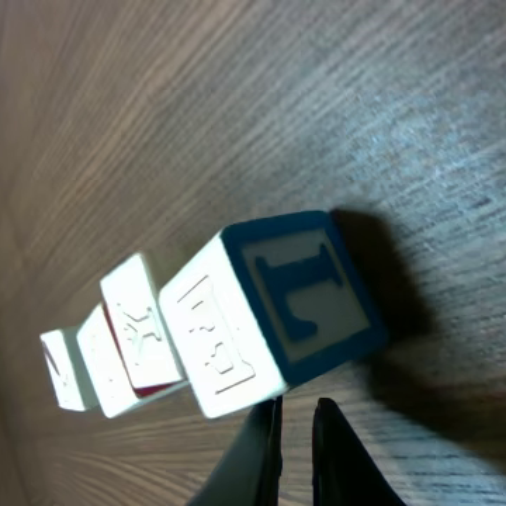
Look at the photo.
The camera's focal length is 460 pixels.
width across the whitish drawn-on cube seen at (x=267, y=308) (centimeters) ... 4.0
